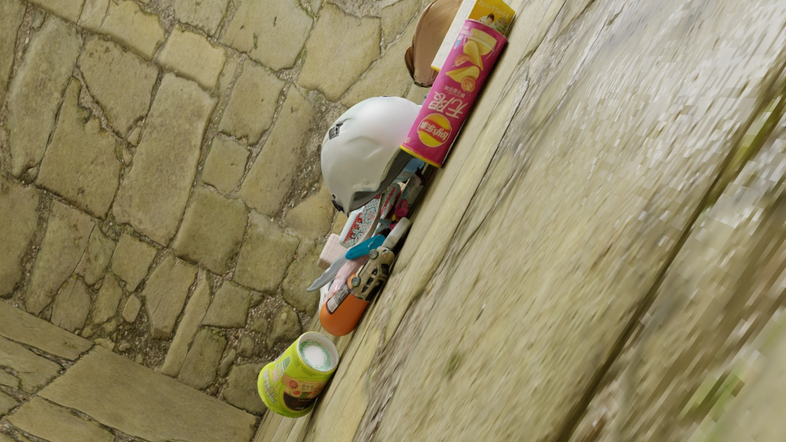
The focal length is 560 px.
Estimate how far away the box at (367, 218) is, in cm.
136.0
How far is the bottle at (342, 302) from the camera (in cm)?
92.3
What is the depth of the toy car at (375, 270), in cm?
85.5
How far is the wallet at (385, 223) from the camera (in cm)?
109.4
